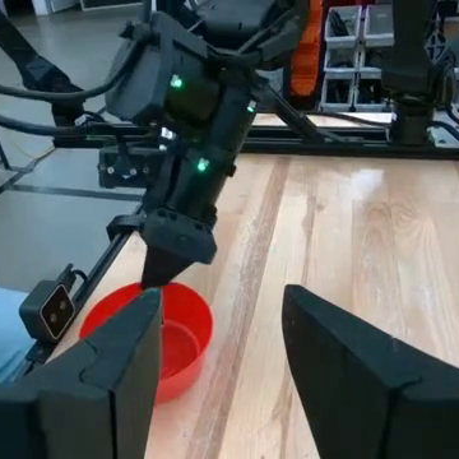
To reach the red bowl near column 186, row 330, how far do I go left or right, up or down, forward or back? Left: 0.3 centimetres; down: 17.8 centimetres; forward: 24.9 centimetres.
